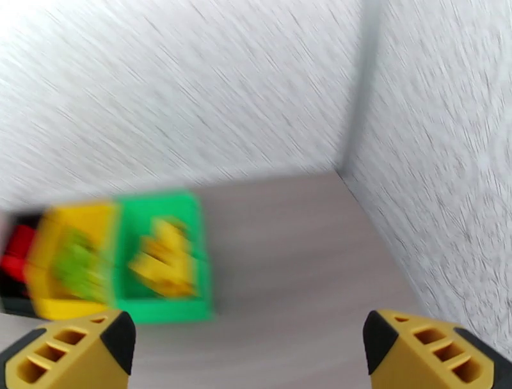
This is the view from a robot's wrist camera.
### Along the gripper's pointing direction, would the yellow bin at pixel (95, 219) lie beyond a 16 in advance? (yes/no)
No

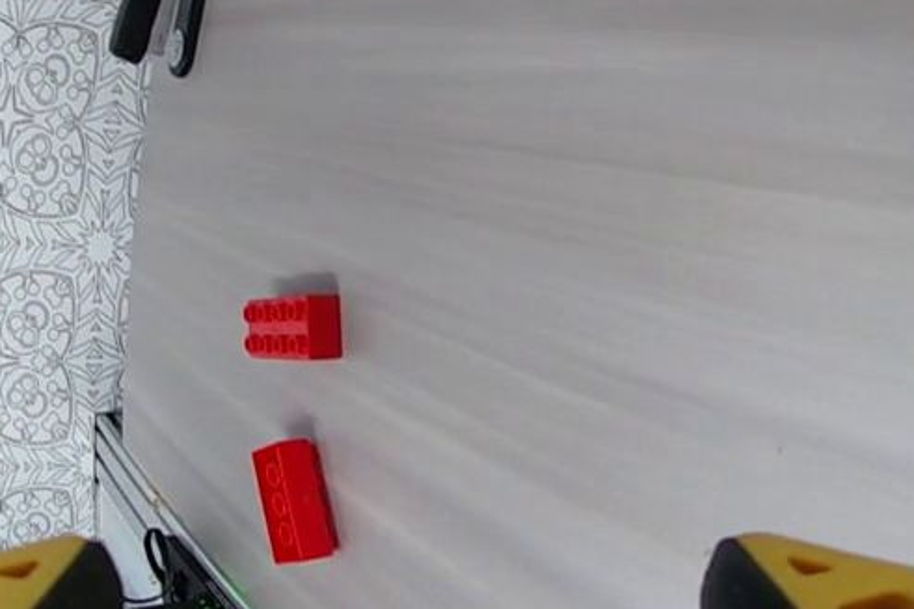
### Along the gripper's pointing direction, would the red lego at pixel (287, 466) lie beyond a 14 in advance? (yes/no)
No

